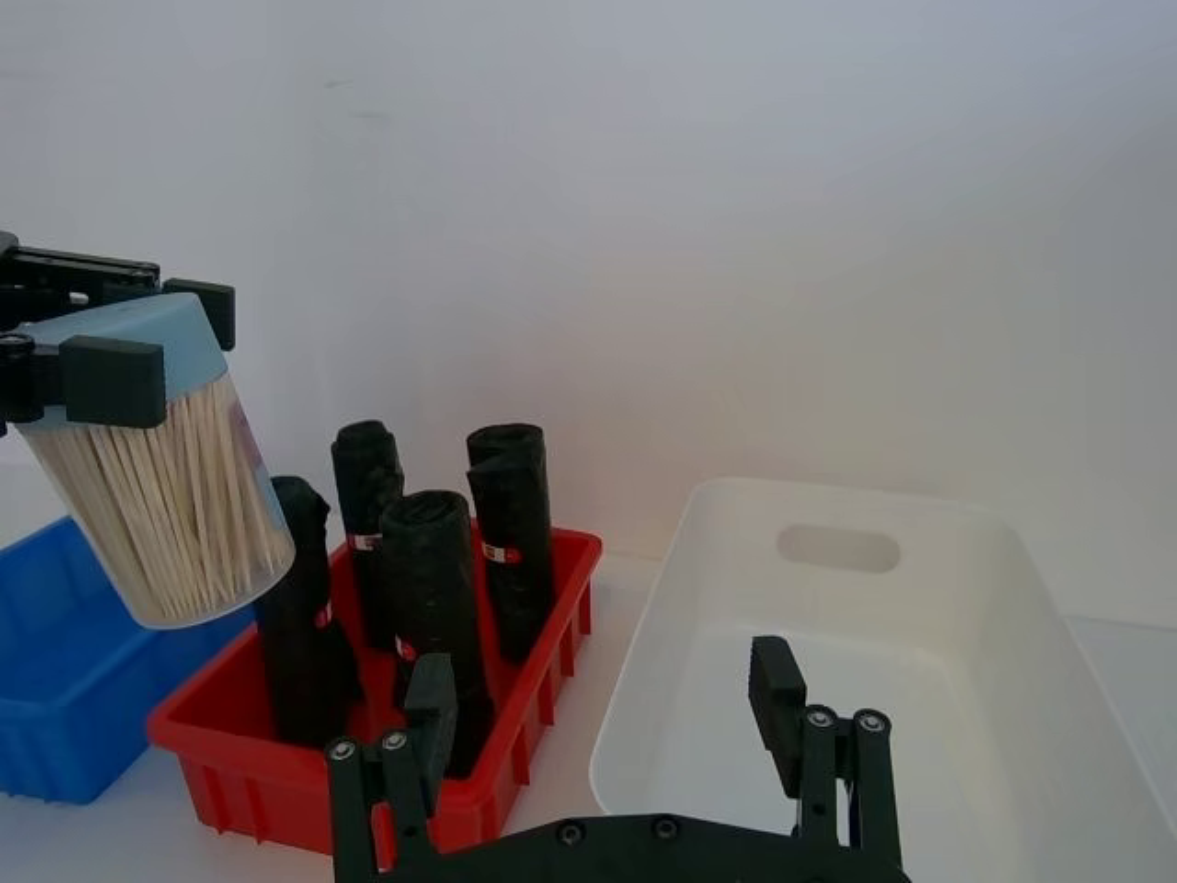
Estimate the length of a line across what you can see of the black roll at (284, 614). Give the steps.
Actual size ~ 3.8 cm
Edges: (256, 620), (330, 606)
Size in the image = sqrt((330 - 256)**2 + (620 - 606)**2) = 75 px
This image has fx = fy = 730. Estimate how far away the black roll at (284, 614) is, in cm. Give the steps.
Distance from the camera = focal length * actual size / size in the image = 730 * 3.8 / 75 = 37.0 cm
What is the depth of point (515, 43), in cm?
49.0
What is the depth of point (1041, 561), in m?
0.528
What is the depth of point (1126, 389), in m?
0.466
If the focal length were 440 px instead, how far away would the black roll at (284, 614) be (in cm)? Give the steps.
Distance from the camera = focal length * actual size / size in the image = 440 * 3.8 / 75 = 22.3 cm
